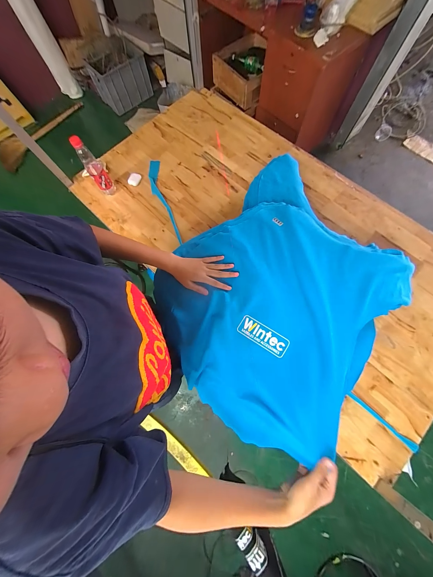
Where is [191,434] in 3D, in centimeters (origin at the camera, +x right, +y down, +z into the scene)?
(-16.2, 93.9, 130.8)

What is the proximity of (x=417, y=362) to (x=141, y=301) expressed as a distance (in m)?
0.815

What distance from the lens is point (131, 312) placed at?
323 millimetres

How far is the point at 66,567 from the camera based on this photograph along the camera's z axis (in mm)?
174

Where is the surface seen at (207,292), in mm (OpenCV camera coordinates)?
(-24, 11, 552)

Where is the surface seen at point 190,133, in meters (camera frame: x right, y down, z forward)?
(-0.118, -0.695, 0.911)

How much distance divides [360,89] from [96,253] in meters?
2.473

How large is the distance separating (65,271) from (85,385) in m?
0.148

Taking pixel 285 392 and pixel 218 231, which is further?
pixel 218 231

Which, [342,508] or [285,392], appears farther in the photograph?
[342,508]

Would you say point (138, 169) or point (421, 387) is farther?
point (138, 169)

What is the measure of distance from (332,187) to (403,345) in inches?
24.41

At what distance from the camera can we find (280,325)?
20.24 inches

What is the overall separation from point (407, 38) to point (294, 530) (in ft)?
10.773

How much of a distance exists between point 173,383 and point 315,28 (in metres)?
2.076

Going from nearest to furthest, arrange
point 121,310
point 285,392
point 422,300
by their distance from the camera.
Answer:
point 121,310 → point 285,392 → point 422,300

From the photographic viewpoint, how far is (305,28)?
4.145ft

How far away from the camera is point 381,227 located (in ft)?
2.492

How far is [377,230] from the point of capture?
0.759 meters

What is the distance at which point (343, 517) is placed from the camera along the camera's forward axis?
1.146 meters

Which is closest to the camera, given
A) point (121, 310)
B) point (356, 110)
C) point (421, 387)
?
point (121, 310)

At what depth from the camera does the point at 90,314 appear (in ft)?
0.842

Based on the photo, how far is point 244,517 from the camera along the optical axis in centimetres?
36.7
